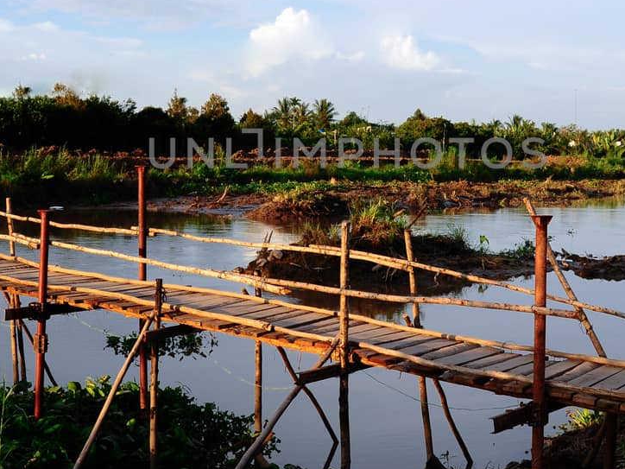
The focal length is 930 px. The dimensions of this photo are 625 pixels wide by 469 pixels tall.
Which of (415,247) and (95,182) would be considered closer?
(415,247)

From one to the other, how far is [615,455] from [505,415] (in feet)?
3.27

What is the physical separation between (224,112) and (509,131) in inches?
590

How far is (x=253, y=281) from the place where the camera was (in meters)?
7.26

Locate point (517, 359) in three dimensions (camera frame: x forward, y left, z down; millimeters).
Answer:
(6334, -1393, 842)

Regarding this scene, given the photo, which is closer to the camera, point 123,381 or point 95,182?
point 123,381

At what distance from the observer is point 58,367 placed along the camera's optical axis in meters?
10.6

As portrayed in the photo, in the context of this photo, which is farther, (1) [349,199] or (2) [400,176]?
(2) [400,176]

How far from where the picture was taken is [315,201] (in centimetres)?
2402

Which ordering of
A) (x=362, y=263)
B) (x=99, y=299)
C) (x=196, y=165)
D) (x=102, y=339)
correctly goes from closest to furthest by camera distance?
(x=99, y=299) → (x=102, y=339) → (x=362, y=263) → (x=196, y=165)

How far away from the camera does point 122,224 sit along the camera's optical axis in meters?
23.2

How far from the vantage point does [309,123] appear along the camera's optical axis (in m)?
43.1

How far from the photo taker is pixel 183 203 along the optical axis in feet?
89.8

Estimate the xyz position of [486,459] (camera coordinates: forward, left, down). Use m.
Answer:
(8.00, -1.48, 1.89)

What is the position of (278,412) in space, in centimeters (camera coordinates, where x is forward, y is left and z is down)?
(621, 22, 116)

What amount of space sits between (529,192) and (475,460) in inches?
1012

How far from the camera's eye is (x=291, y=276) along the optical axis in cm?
1559

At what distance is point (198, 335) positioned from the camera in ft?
38.1

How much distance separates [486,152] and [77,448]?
38.2 meters

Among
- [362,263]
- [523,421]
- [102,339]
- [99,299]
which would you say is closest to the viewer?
[523,421]

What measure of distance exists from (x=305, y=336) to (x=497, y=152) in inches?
1522

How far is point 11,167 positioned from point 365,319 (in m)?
20.7

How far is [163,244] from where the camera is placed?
19.8 m
